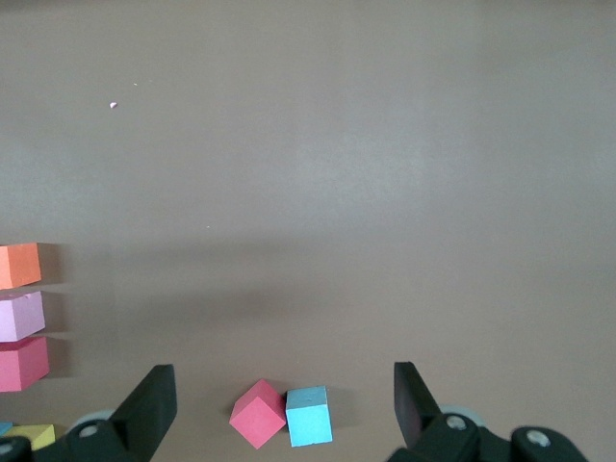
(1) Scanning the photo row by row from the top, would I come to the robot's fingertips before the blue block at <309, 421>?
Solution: yes
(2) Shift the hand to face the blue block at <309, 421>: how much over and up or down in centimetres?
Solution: right by 1.3 and down by 26.1
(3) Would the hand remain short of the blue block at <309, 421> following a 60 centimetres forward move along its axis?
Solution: no
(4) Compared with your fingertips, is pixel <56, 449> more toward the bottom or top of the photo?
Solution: bottom
